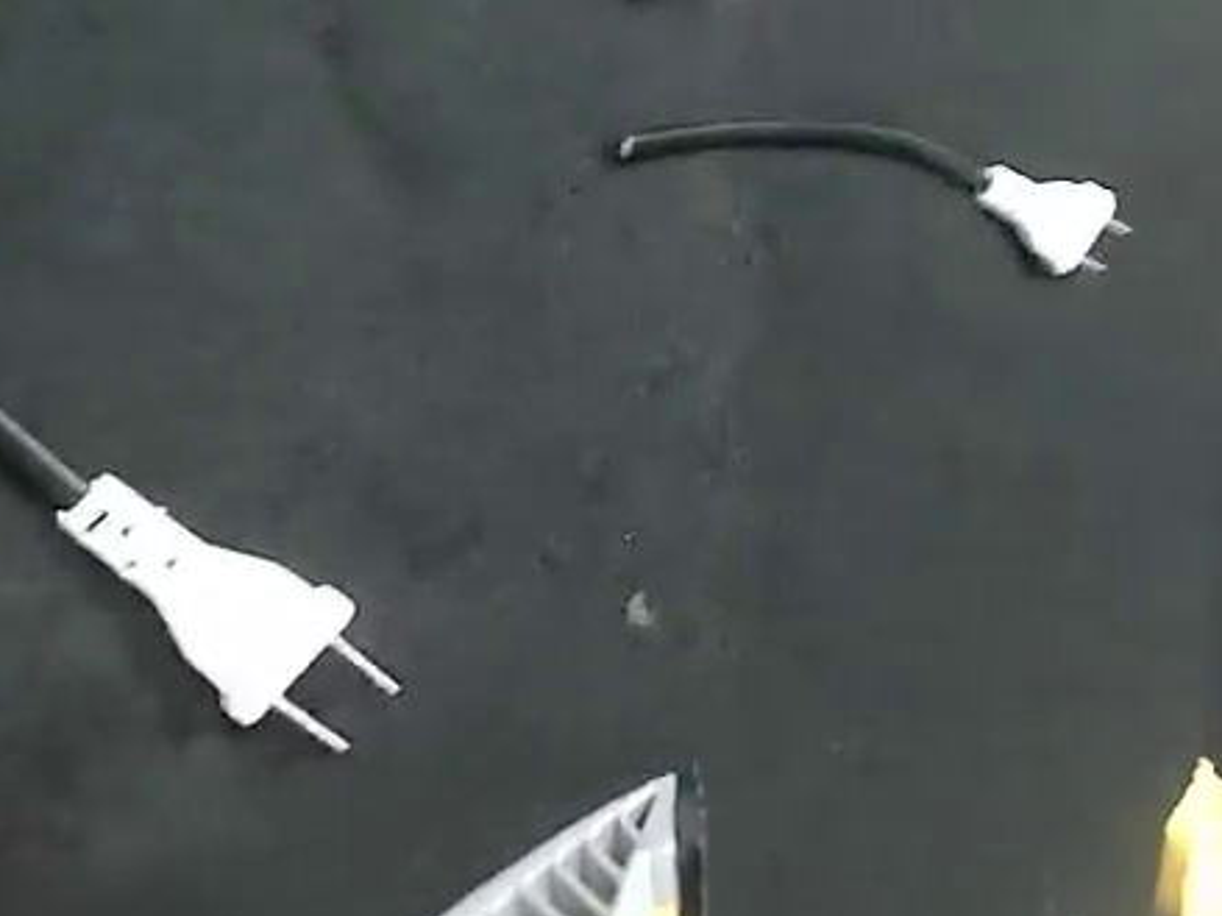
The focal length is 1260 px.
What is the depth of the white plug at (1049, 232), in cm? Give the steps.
Physical size ≈ 2.3 cm
Edges: (1044, 264), (1059, 182)
Size in pixels = √((1059 - 1044)² + (264 - 182)²) = 83 px
Distance = focal length × physical size / size in pixels = 1260 × 2.3 / 83 = 34.9 cm
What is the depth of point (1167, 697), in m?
0.40
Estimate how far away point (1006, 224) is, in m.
0.32
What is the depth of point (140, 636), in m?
0.18
